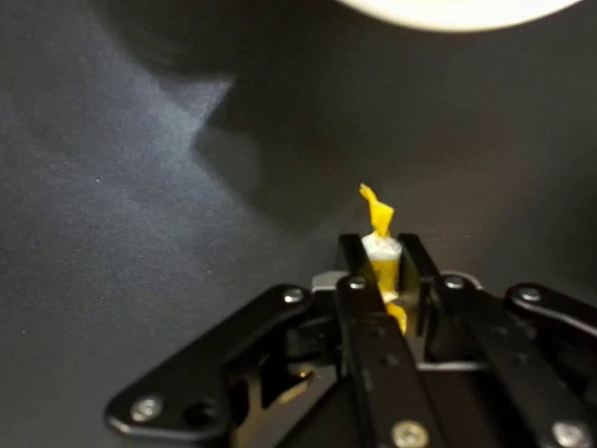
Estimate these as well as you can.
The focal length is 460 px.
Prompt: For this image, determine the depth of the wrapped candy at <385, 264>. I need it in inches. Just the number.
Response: 6.5

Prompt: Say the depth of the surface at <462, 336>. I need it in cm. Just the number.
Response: 10.3

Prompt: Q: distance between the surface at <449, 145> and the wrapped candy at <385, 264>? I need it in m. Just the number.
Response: 0.104

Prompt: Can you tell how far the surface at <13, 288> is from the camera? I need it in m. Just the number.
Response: 0.251

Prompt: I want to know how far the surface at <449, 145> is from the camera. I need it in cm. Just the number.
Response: 23.9

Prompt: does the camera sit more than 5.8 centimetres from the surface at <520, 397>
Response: Yes.

